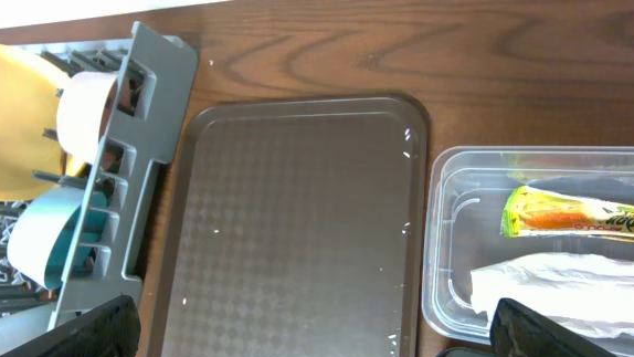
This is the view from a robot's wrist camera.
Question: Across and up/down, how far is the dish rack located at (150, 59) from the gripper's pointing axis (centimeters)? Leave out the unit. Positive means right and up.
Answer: -19.1, 4.5

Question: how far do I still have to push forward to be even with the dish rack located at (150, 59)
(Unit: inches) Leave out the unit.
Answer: 14.8

